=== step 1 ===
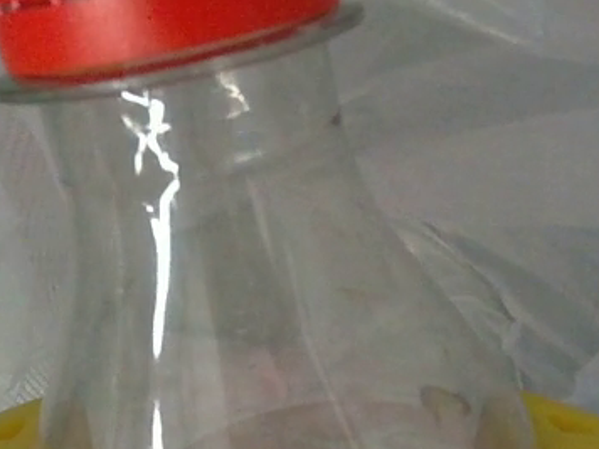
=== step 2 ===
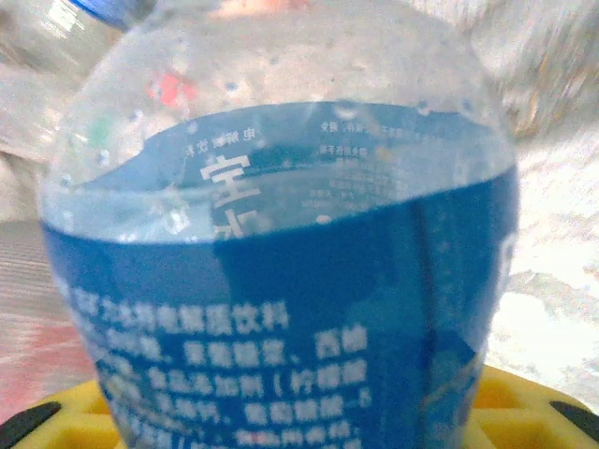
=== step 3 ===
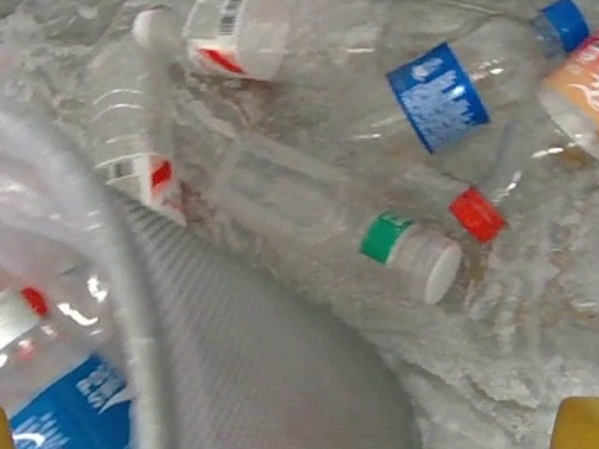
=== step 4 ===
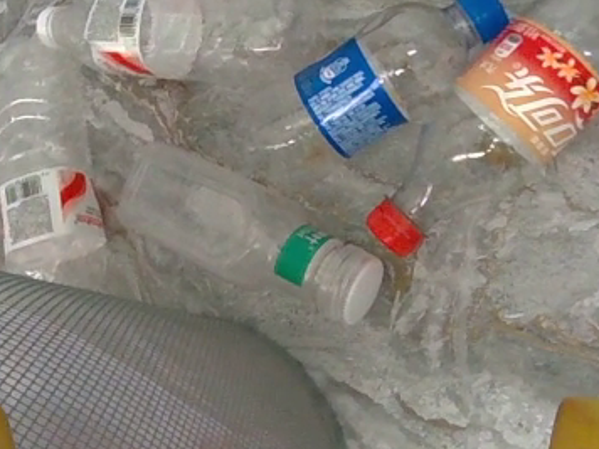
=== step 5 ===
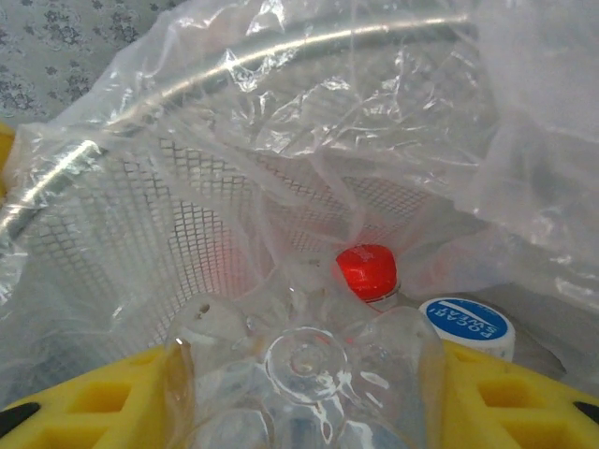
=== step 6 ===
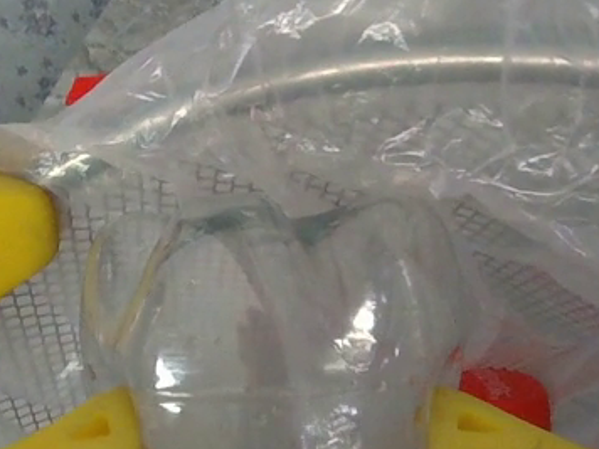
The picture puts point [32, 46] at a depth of 0.696 metres.
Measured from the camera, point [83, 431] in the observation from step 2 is 0.057 metres away.
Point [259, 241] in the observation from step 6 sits 0.085 metres from the camera.
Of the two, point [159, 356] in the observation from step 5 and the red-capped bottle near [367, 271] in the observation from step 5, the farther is the red-capped bottle near [367, 271] in the observation from step 5.
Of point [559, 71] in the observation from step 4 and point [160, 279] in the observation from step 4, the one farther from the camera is point [160, 279] in the observation from step 4.
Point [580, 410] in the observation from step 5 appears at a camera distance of 0.060 metres.
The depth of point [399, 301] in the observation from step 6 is 0.084 metres.
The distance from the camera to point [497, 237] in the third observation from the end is 0.358 metres.
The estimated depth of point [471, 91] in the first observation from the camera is 0.303 metres.
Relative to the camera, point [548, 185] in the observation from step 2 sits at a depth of 0.172 metres.
